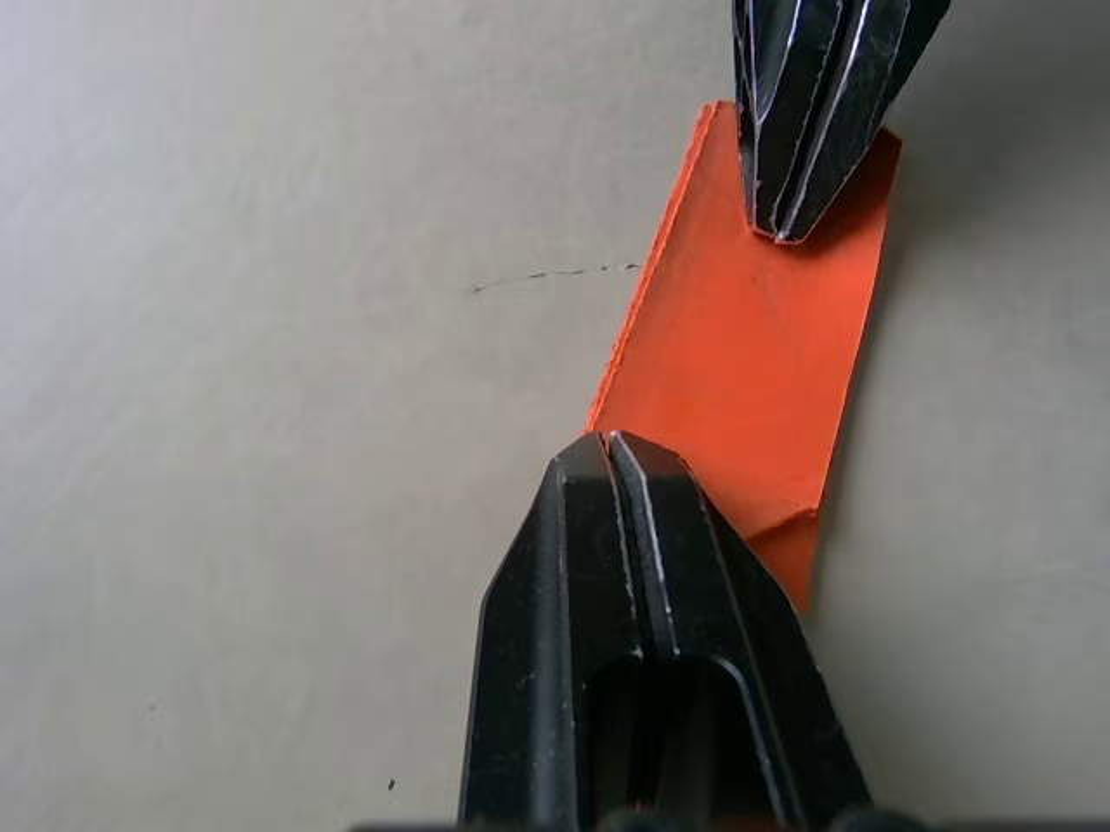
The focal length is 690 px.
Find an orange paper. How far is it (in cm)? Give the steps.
Pixel: (737, 345)
Opposite edges: (626, 326), (850, 373)
Apparent size = √((850 - 626)² + (373 - 326)²) = 229 px
Physical size ≈ 3.7 cm
Depth = focal length × physical size / apparent size = 690 × 3.7 / 229 = 11.1 cm
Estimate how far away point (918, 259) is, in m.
0.12
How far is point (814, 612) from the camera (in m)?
0.09
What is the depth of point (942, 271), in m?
0.12
